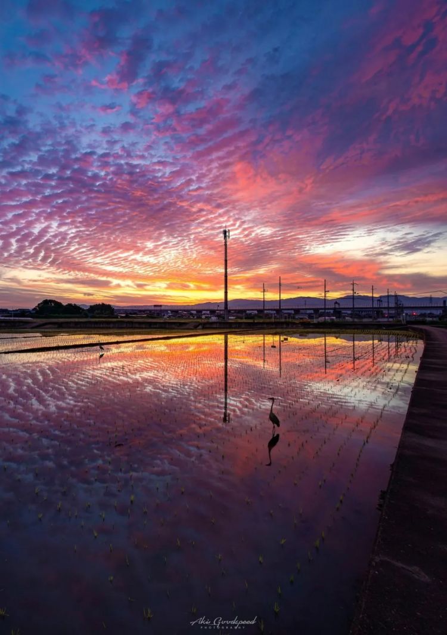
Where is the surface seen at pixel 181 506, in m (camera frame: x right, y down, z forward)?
(-0.66, 2.97, 5.18)

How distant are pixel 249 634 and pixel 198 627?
1.67 ft

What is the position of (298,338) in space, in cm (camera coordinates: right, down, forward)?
(969, 264, 4234)

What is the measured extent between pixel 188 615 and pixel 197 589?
0.94ft

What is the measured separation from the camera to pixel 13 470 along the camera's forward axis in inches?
251

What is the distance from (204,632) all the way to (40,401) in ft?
33.2

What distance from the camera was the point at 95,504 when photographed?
5277mm

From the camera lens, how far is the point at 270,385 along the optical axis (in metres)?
13.9

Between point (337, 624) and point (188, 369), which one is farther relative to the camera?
point (188, 369)

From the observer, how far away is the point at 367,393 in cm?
1231

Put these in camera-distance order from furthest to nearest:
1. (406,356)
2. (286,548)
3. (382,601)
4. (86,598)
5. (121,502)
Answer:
(406,356)
(121,502)
(286,548)
(86,598)
(382,601)

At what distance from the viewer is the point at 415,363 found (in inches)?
789

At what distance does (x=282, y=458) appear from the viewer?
22.4 ft

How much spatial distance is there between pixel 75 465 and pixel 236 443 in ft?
11.2

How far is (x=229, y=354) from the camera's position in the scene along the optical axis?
80.2ft

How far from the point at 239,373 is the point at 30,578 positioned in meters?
12.9

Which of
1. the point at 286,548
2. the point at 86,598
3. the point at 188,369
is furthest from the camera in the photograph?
the point at 188,369

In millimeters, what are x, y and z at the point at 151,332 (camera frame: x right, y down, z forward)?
(-11281, 2275, 51344)

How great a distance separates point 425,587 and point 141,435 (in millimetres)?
6488

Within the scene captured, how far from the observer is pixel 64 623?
10.9ft

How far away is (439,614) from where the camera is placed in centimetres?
265

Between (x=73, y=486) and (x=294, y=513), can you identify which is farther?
(x=73, y=486)

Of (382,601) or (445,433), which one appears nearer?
(382,601)
